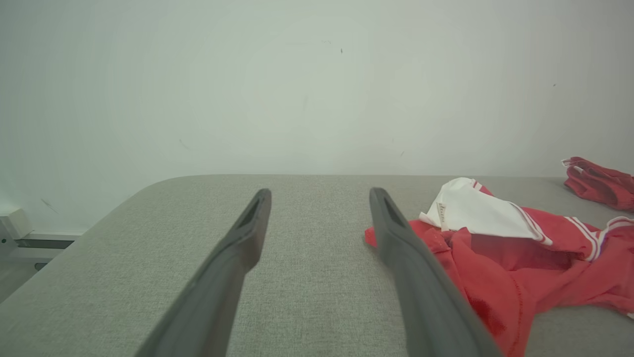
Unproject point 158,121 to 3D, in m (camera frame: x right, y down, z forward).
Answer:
(-0.403, -0.170, 0.604)

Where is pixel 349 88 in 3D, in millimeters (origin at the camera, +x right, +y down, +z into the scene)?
(81, -246, 591)

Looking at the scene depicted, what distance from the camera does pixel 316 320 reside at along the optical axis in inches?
8.57

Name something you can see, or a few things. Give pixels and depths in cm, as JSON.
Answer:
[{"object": "garment", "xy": [500, 243], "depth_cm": 26.5}]

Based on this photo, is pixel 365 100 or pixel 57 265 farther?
pixel 365 100

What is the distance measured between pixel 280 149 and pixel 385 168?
0.30 metres

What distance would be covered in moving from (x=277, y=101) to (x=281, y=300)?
49.1 centimetres

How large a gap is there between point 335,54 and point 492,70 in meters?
0.40

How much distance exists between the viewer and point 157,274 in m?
0.26

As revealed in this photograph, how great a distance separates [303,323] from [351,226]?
147 millimetres

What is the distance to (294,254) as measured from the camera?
0.927ft

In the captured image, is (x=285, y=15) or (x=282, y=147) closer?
(x=285, y=15)

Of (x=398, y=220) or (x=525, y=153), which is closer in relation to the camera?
(x=398, y=220)

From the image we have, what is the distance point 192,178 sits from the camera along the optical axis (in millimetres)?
493

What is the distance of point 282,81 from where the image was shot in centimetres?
57.7

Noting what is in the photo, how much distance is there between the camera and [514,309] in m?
0.18

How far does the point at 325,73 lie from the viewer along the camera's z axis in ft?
1.88

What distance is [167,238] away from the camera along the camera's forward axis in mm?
312
